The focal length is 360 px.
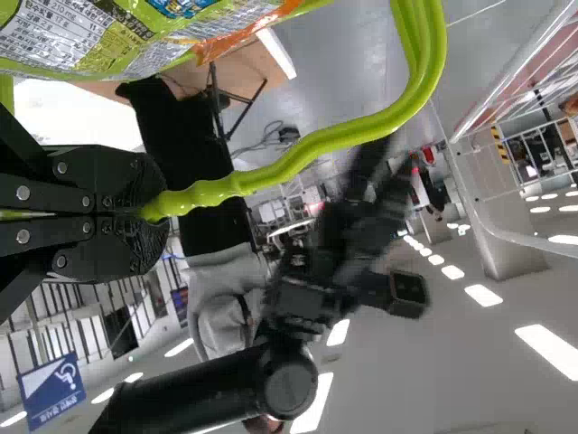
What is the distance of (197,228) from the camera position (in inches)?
58.80

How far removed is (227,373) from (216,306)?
1.06 metres

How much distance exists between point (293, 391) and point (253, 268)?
113.6cm

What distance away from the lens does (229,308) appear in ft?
4.62

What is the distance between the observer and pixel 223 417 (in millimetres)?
396

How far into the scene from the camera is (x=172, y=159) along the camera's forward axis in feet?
4.70

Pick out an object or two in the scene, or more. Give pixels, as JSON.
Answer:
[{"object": "basket handle", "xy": [317, 144]}]

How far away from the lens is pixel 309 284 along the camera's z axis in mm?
371

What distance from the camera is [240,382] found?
1.304 ft

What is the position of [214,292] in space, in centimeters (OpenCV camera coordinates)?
(-30.5, 32.6, 146.5)

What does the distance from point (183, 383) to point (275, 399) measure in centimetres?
10.6

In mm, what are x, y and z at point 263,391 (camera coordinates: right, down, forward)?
(-28, 196, 388)

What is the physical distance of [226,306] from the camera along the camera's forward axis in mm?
1414

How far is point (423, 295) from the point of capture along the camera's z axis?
36.7 centimetres
